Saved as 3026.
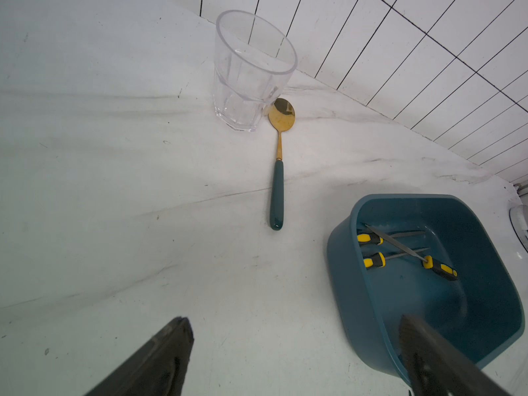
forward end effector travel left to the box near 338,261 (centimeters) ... 11.1
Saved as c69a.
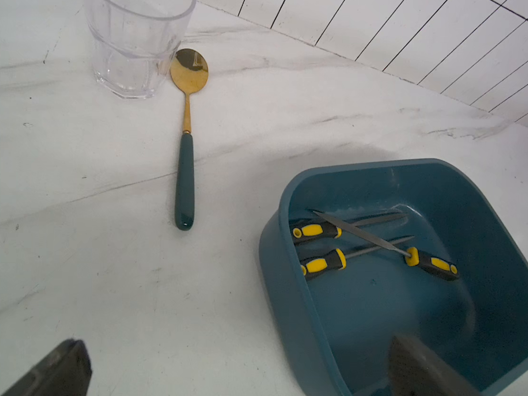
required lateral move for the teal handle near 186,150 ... left
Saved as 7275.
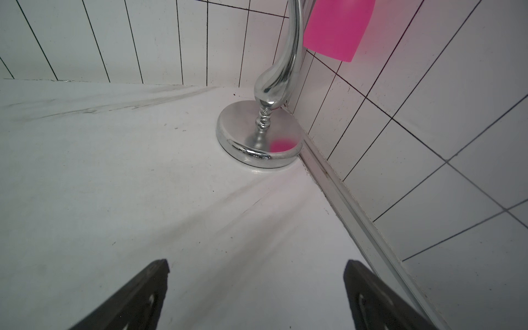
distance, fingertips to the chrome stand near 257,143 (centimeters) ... 20.1
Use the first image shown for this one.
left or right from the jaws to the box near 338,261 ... right
